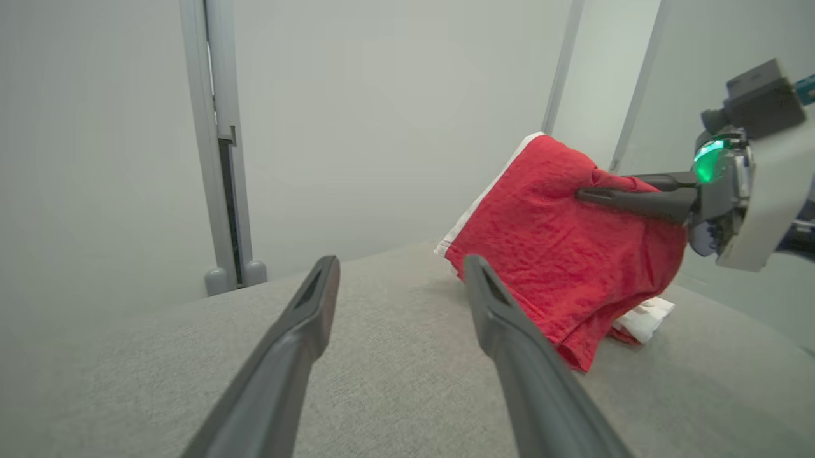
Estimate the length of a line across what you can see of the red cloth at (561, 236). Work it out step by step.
Physical span ≈ 16.7 cm
Edge pixels: (495, 183), (642, 300)
Apparent span = √((642 - 495)² + (300 - 183)²) = 188 px
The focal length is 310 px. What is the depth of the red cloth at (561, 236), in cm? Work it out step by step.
Distance from the camera = focal length · physical span / apparent span = 310 · 16.7 / 188 = 27.5 cm
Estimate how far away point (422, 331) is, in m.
0.282
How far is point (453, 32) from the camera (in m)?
0.718
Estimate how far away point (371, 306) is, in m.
0.315
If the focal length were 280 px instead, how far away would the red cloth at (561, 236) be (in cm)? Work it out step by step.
Distance from the camera = focal length · physical span / apparent span = 280 · 16.7 / 188 = 24.9 cm
